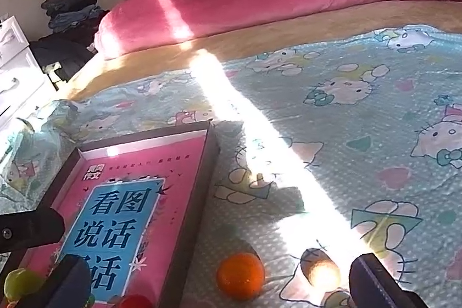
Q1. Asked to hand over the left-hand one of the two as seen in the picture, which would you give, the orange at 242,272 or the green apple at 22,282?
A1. the green apple

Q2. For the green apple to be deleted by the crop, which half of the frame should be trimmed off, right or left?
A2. left

